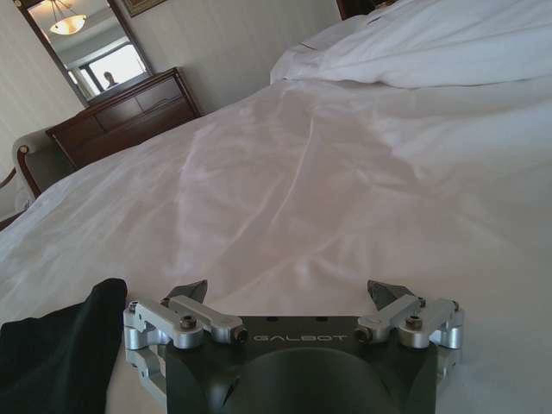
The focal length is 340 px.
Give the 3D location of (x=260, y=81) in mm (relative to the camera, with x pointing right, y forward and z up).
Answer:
(-122, 3280, 1242)

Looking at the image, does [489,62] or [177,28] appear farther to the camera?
[177,28]

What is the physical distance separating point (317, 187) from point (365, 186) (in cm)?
5.8

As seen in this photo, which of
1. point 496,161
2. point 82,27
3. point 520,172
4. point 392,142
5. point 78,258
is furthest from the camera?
point 82,27

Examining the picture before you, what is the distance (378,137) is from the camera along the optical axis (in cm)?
44.2

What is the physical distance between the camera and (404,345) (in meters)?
0.12

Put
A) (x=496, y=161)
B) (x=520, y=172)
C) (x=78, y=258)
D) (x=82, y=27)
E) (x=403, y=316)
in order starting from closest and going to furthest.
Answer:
1. (x=403, y=316)
2. (x=520, y=172)
3. (x=496, y=161)
4. (x=78, y=258)
5. (x=82, y=27)

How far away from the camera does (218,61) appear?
3158mm

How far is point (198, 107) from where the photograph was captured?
2.94m

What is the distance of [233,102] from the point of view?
3.29 m

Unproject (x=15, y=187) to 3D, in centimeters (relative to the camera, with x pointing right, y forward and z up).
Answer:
(-238.3, 310.7, 19.9)

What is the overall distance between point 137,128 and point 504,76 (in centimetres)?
285.9

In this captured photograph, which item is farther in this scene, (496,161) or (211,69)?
(211,69)

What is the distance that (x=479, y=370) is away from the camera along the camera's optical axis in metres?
0.14

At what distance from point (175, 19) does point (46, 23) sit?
41.46 inches

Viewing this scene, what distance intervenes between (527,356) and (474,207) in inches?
4.27

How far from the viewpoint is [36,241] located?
66.8 cm

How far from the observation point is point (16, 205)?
2.91 meters

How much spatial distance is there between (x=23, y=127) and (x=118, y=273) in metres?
3.52

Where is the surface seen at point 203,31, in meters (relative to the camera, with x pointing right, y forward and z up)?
(-0.622, 3.042, 1.610)

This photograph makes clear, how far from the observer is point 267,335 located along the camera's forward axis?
124 millimetres

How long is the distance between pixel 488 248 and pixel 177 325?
6.73 inches
